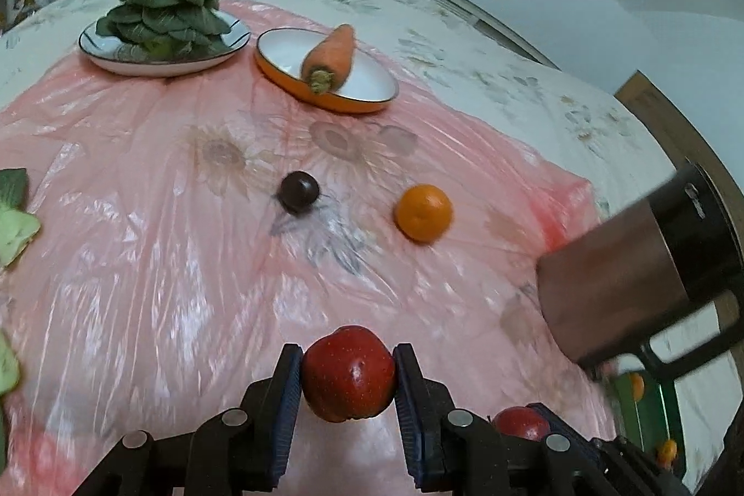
Ignore everything else; how wide is the red apple near column 347, row 373, in mm? Leave out the unit. Answer: 30
Where along the depth axis is the red apple near column 347, row 373, counting from the camera, in mm? Leave out the unit. Answer: 99
how far is it the red apple near column 347, row 373 to the carrot near column 325, row 68
Answer in mm. Leave out the unit. Answer: 277
